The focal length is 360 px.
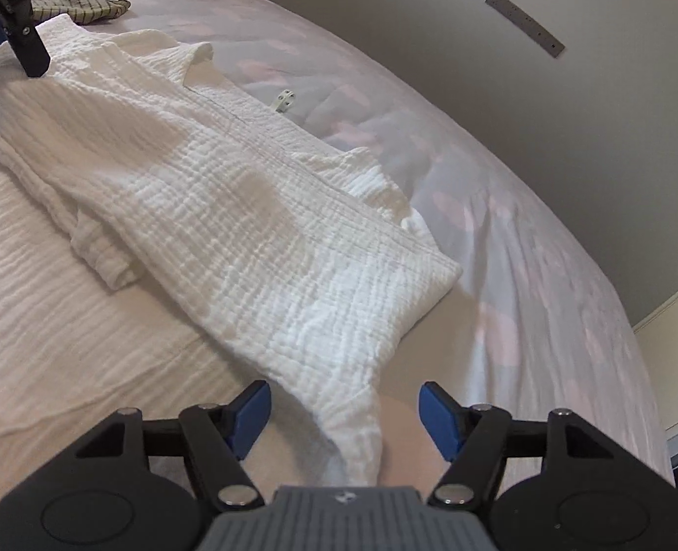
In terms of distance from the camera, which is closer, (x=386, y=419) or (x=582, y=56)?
(x=386, y=419)

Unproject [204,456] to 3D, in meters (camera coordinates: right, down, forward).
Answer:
(-0.028, 0.037, 0.066)

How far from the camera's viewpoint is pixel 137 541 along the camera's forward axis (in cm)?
3.8

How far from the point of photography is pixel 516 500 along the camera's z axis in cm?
4.9

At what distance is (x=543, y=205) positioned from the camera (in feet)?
3.06

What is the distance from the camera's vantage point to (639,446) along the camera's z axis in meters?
0.36

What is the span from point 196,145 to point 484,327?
259 mm

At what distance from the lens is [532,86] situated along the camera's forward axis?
136.1 centimetres

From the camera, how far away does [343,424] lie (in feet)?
0.46

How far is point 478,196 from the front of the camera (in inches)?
20.80

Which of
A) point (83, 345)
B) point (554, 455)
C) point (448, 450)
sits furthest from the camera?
point (83, 345)

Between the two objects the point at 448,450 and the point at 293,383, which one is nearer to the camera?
the point at 448,450

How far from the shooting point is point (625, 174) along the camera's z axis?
4.380ft

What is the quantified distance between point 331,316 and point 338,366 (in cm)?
3.7

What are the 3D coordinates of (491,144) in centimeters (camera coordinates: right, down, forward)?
(71.6, -63.2, 156.4)

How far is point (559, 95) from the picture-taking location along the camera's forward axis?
1325mm

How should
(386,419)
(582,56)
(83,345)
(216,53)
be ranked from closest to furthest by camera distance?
(83,345) → (386,419) → (216,53) → (582,56)

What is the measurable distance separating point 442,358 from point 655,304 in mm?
2131

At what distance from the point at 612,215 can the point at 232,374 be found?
76.66 inches

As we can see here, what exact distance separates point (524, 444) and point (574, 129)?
71.51 inches

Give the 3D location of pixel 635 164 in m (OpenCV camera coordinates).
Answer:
(1.424, -0.573, 1.289)

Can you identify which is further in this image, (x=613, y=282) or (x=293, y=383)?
(x=613, y=282)

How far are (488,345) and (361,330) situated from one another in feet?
0.46
